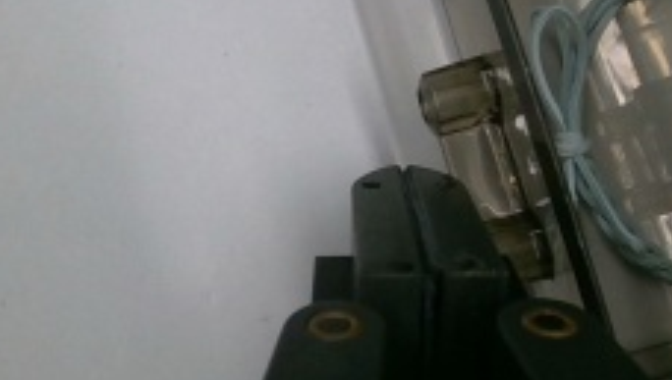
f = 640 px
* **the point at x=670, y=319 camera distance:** 103 millimetres
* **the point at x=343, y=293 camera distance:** 79 millimetres
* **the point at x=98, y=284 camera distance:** 112 millimetres
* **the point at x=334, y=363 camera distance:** 60 millimetres
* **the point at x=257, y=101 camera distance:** 116 millimetres
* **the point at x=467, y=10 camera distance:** 118 millimetres
